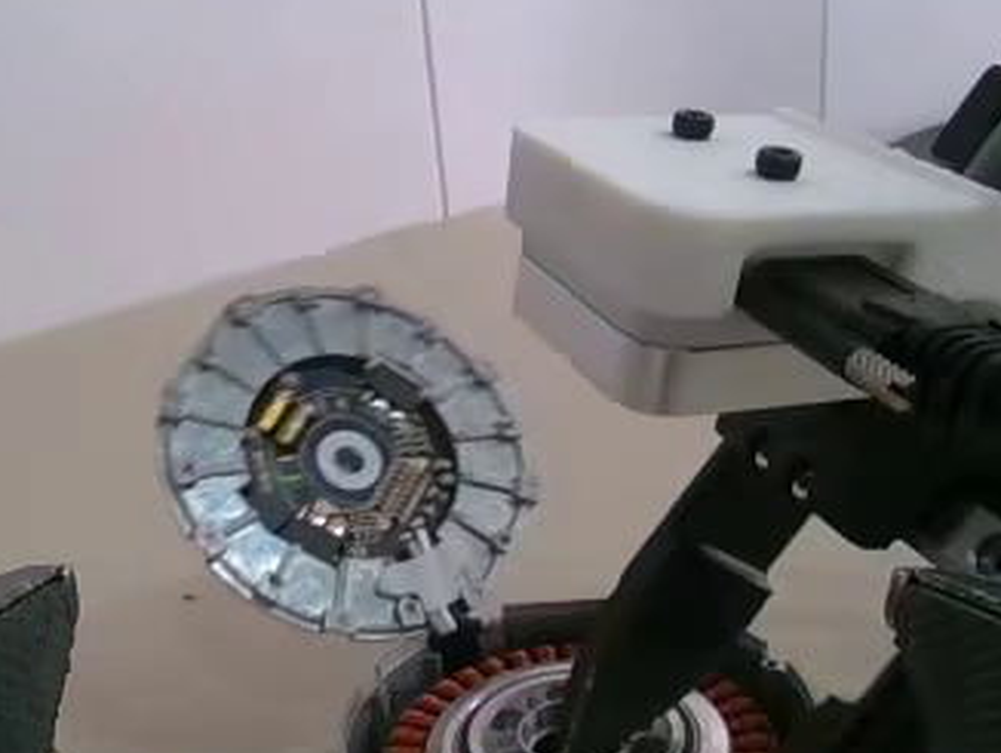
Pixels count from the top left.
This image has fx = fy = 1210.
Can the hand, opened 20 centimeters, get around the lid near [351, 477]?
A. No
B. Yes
B
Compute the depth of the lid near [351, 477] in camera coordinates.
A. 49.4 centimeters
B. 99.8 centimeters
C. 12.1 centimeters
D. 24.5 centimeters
D
